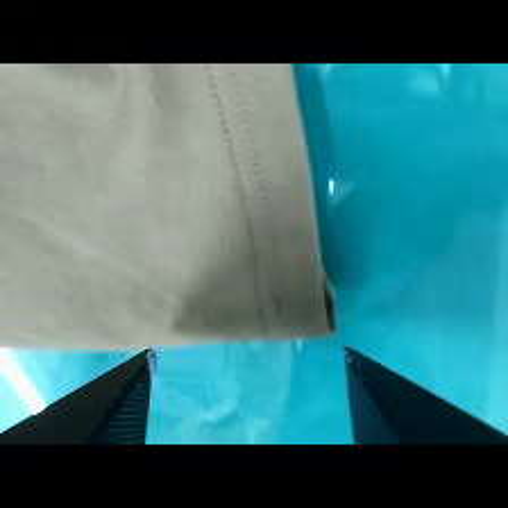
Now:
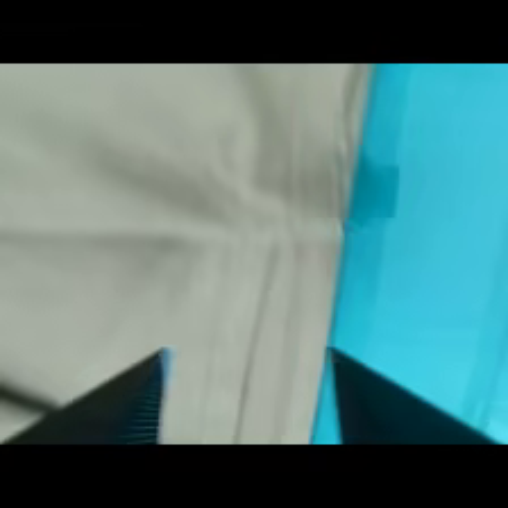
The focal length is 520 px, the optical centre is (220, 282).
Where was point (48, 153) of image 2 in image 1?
out of view
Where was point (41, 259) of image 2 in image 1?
out of view
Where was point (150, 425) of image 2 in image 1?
on the gripper
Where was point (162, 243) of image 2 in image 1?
out of view
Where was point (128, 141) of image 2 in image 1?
out of view
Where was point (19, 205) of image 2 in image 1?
out of view
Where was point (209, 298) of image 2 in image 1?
out of view
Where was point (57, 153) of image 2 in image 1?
out of view
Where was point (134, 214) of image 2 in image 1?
out of view
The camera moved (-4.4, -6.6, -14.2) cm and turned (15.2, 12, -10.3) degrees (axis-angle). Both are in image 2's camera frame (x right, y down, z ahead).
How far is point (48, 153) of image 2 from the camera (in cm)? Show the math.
In image 1: out of view, so can't triangulate
Depth by eye ~ 25.6 cm
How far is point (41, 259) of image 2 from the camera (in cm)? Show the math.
In image 1: out of view, so can't triangulate
Depth by eye ~ 27.6 cm
